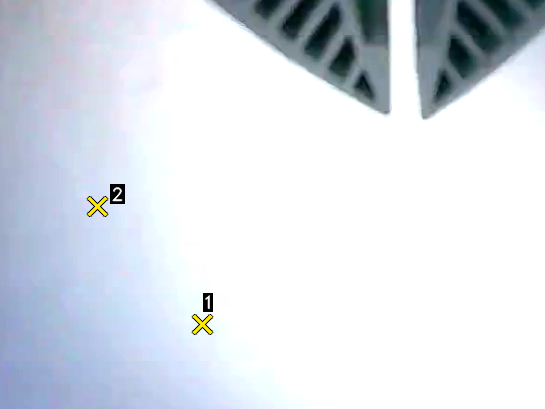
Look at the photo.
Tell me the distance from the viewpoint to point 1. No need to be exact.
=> 7 in
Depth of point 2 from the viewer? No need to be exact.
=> 7 in
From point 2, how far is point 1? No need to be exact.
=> 3 in
